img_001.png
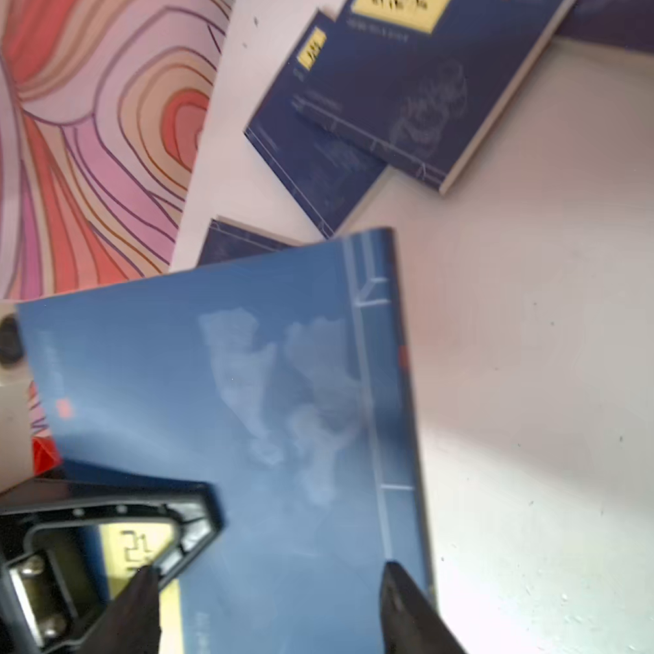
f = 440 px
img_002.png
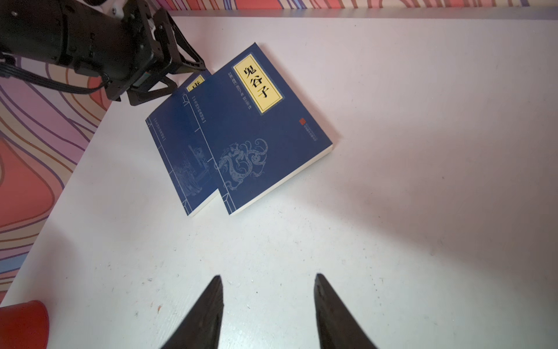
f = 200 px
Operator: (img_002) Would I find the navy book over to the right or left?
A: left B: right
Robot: A
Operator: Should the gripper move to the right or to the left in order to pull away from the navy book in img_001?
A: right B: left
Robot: B
